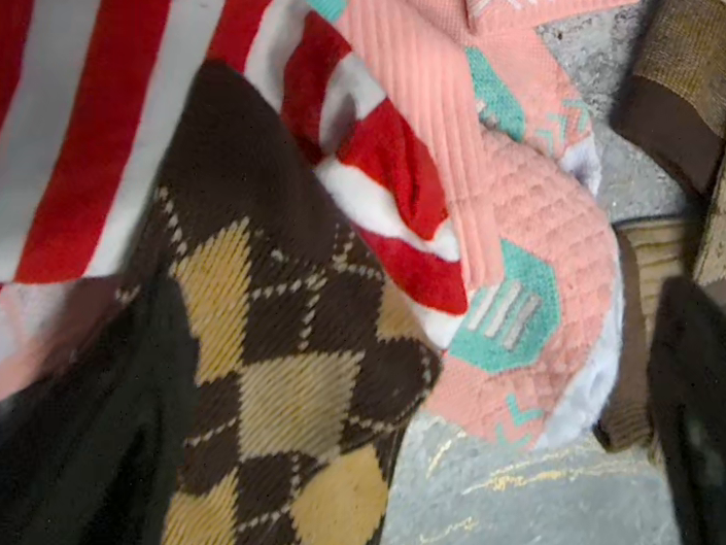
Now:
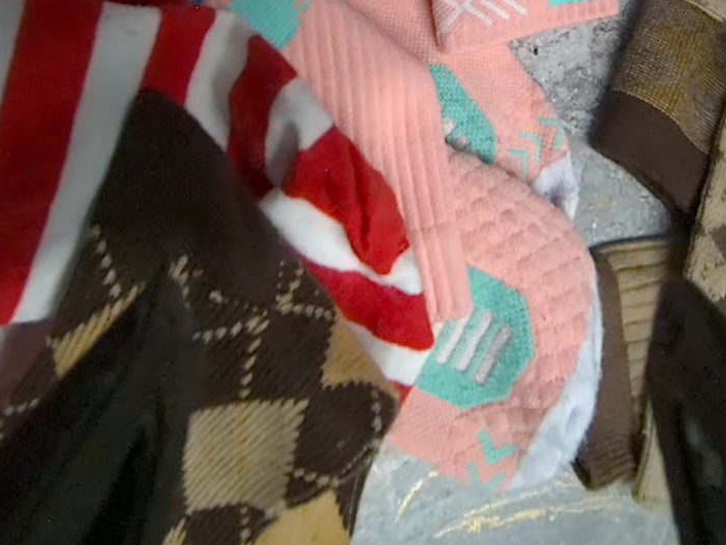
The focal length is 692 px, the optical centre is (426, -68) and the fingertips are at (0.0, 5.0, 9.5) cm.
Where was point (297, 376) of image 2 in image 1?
[353, 330]
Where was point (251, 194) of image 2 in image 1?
[307, 161]
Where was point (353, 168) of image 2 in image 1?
[404, 139]
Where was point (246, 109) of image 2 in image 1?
[303, 81]
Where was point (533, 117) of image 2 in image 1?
[559, 99]
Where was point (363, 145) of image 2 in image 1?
[408, 119]
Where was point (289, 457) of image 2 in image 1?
[345, 405]
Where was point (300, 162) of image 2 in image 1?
[354, 131]
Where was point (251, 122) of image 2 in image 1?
[308, 93]
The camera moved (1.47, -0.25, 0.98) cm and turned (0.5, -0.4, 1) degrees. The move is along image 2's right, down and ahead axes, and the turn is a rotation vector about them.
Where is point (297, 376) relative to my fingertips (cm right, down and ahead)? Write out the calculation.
Match in image 1: (353, 330)
Lens distortion: small
With the camera's turn undone = (353, 330) rotated by (-0.5, 0.4, -1) degrees = (365, 339)
Parallax in x = 365 - 297 = 68 px
Pixels from centre = 365 - 426 = -61 px
Depth = (focal length * move right - pixels from centre * move ahead) / parallax = (692 * 1.47 - (-61) * 0.98) / 68 = (1017.24 - (-59.78)) / 68 = 1077.02 / 68 = 15.8 cm
Right of the camera ≈ -3.0 cm
Down from the camera ≈ 9.5 cm
From the fingertips = (right, down, depth) - fingertips = (-3.0, 9.5, 15.8) - (0.0, 5.0, 9.5) = (-3.0, 4.5, 6.3) cm
Between the fingers? no
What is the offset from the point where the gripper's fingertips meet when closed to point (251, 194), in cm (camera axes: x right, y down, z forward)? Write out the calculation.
Match in image 1: (307, 161)
Lens distortion: small
With the camera's turn undone = (307, 161) rotated by (-0.5, 0.4, -1) degrees = (316, 169)
Parallax in x = 316 - 251 = 65 px
Pixels from centre = 316 - 426 = -110 px
Depth = (focal length * move right - pixels from centre * move ahead) / parallax = (692 * 1.47 - (-110) * 0.98) / 65 = (1017.24 - (-107.8)) / 65 = 1125.04 / 65 = 17.3 cm
Right of the camera ≈ -4.4 cm
Down from the camera ≈ 6.2 cm
From the fingertips = (right, down, depth) - fingertips = (-4.4, 6.2, 17.3) - (0.0, 5.0, 9.5) = (-4.4, 1.2, 7.8) cm
Between the fingers? no
